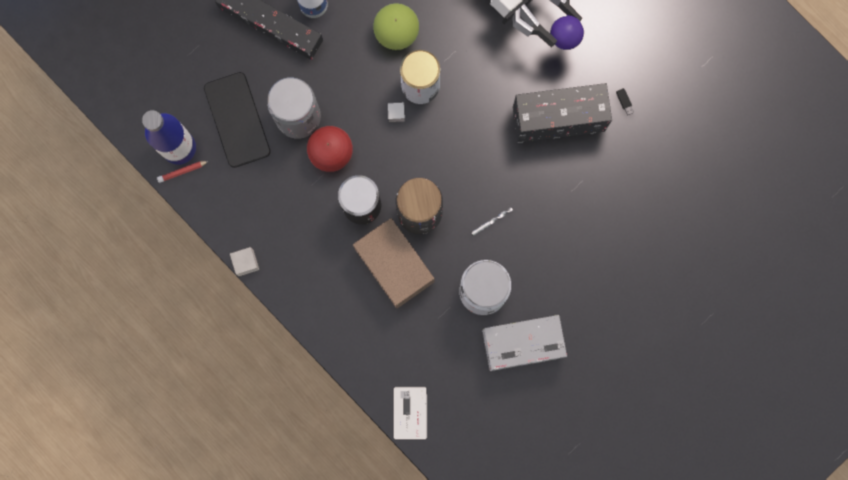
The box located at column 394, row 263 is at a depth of 2.3 meters.
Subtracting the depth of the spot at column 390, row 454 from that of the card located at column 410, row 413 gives -0.6 meters.
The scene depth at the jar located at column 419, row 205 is 2.2 meters.
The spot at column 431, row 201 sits 2.2 meters from the camera.
